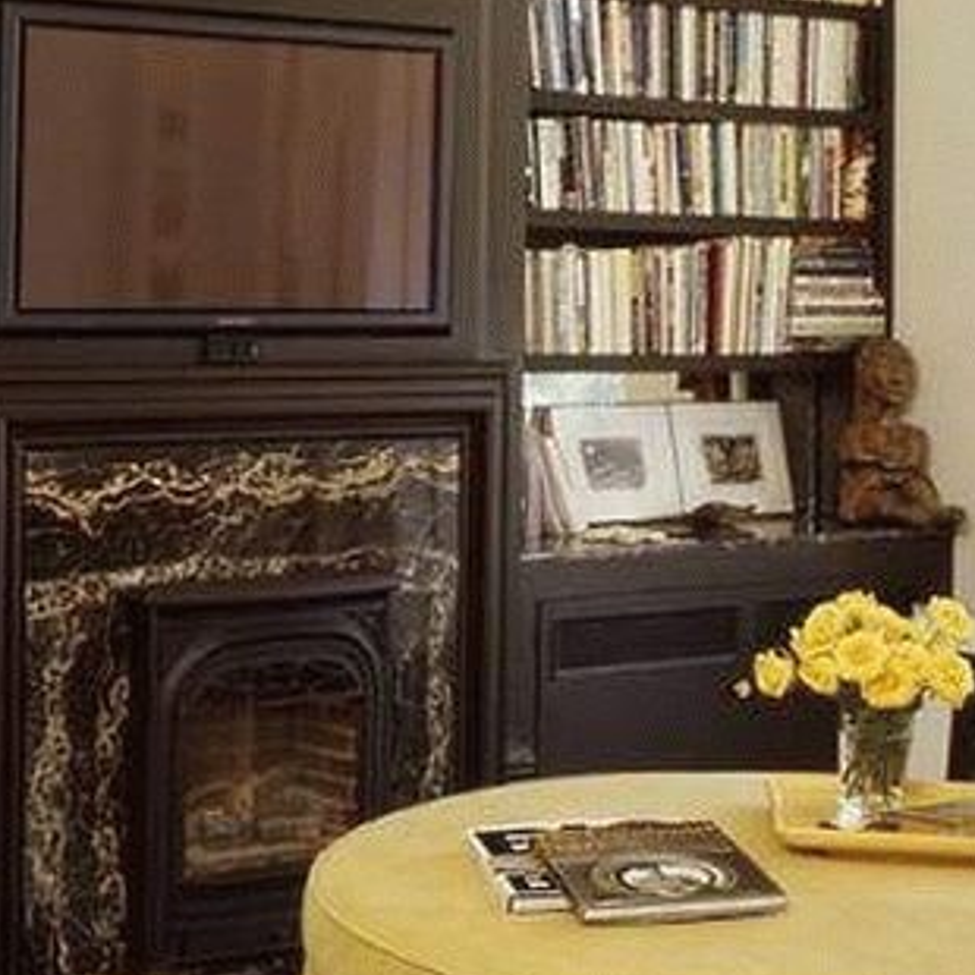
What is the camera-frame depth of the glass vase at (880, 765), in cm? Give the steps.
Edges: (876, 707), (861, 830)
Actual size across the line of sight ≈ 15.5 cm
Size in pixels = √((876 - 861)² + (830 - 707)²) = 124 px
Focal length ≈ 2330 px
Depth = focal length × actual size / size in pixels = 2330 × 15.5 / 124 = 291.2 cm
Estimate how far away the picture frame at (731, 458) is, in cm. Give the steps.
Edges: (674, 458), (788, 458)
Actual size across the line of sight ≈ 25.6 cm
Size in pixels = 788 - 674 = 114 px
Depth = focal length × actual size / size in pixels = 2330 × 25.6 / 114 = 523.2 cm
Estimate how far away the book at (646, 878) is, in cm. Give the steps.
Edges: (545, 870), (767, 870)
Actual size across the line of sight ≈ 25.0 cm
Size in pixels = 767 - 545 = 222 px
Depth = focal length × actual size / size in pixels = 2330 × 25.0 / 222 = 262.4 cm
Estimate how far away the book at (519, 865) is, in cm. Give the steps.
Edges: (504, 825), (528, 915)
Actual size across the line of sight ≈ 10.5 cm
Size in pixels = √((528 - 504)² + (915 - 825)²) = 93 px
Depth = focal length × actual size / size in pixels = 2330 × 10.5 / 93 = 263.1 cm
